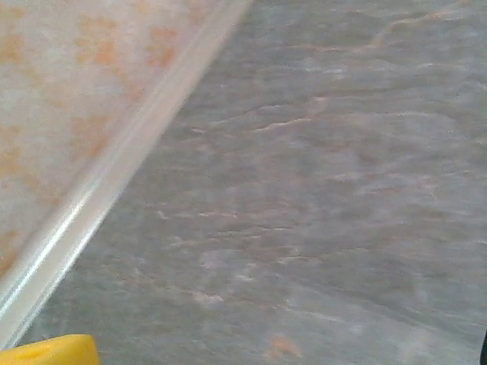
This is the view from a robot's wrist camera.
- For alignment with the aluminium rail at pixel (109,183), would you move the gripper left or right? Format: JSON
- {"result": "left"}
- Along the approach axis only, how far from the fingertips to the aluminium rail at pixel (109,183), in metres? Roughly is fine. Format: JSON
- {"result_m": 0.24}
